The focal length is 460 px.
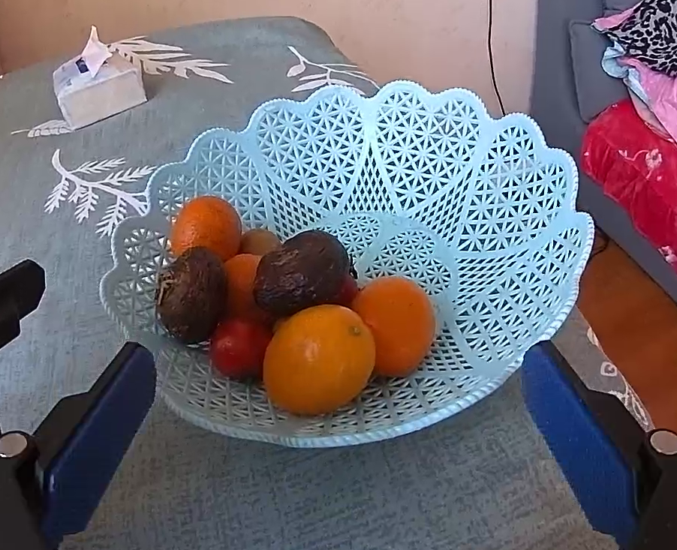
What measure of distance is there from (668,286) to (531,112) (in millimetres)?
793

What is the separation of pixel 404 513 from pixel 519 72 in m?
1.61

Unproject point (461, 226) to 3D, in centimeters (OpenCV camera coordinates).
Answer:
(6.5, -2.5, 23.7)

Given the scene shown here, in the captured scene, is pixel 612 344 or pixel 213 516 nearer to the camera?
pixel 213 516

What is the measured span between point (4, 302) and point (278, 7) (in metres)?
1.24

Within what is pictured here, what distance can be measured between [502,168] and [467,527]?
170mm

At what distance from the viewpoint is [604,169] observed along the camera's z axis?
1.19 metres

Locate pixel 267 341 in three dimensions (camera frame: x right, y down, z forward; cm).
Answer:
(-2.8, 2.7, 18.1)

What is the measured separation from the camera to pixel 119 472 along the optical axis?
0.16 m

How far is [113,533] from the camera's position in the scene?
0.14 metres

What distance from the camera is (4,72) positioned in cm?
98.2

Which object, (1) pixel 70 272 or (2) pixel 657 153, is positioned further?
(2) pixel 657 153

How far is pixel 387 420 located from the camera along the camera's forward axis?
0.486 ft

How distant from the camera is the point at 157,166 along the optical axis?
1.129 feet

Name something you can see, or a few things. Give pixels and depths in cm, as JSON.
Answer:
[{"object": "small red fruit", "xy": [240, 347], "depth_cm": 17.9}, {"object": "light blue lattice basket", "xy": [415, 178], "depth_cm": 26.0}, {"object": "tissue pack", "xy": [97, 88], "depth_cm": 39.9}]

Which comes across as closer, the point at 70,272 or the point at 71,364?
the point at 71,364

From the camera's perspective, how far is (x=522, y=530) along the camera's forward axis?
0.424ft

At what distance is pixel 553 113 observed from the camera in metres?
1.39
